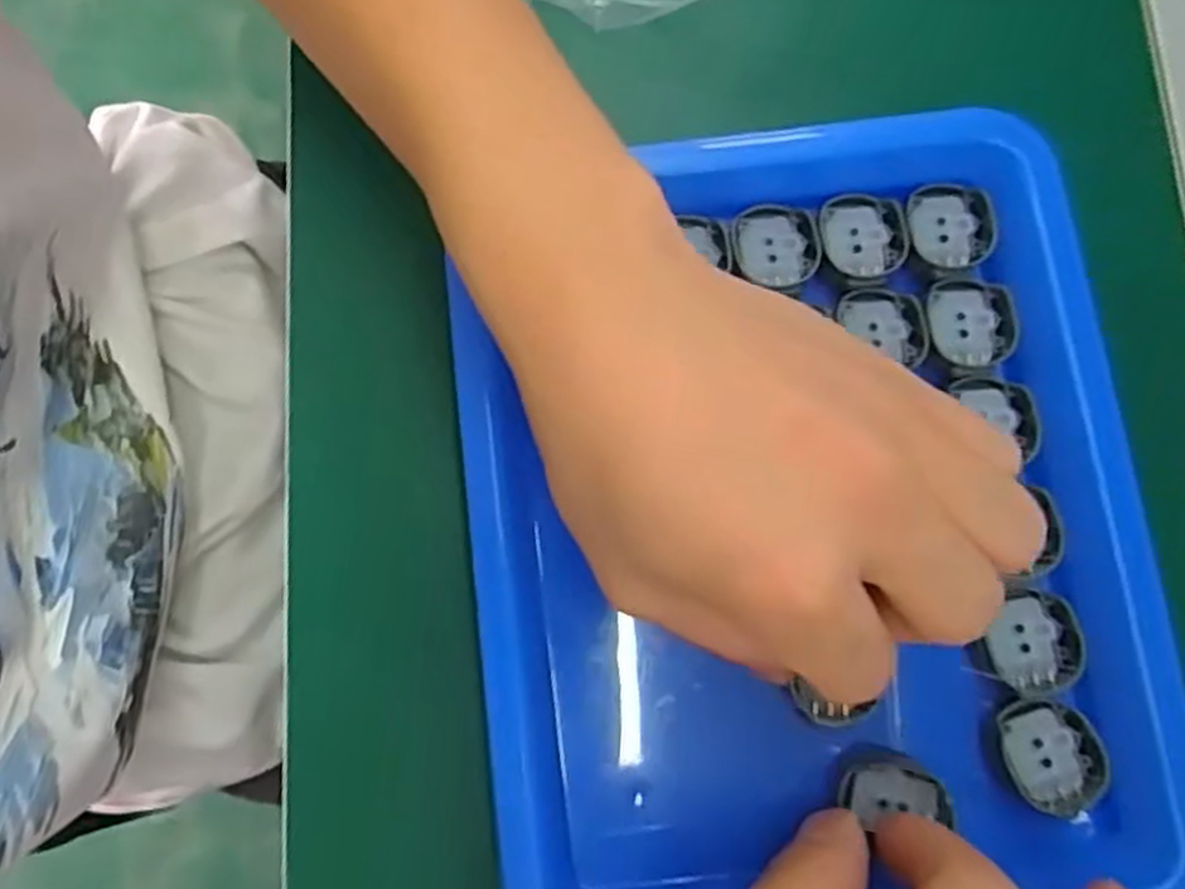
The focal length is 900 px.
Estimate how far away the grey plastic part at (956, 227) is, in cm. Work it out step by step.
Endpoints: (906, 226), (995, 226)
Real span ≈ 2.6 cm
Span in pixels = 995 - 906 = 89 px
Distance from the camera = focal length × real span / span in pixels = 900 × 2.6 / 89 = 26.3 cm
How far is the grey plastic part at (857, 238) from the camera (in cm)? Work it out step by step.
Endpoints: (819, 238), (907, 238)
Real span ≈ 2.6 cm
Span in pixels = 907 - 819 = 88 px
Distance from the camera = focal length × real span / span in pixels = 900 × 2.6 / 88 = 26.6 cm
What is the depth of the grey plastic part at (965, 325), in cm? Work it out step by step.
Endpoints: (927, 325), (1017, 325)
Real span ≈ 2.6 cm
Span in pixels = 1017 - 927 = 90 px
Distance from the camera = focal length × real span / span in pixels = 900 × 2.6 / 90 = 26.0 cm
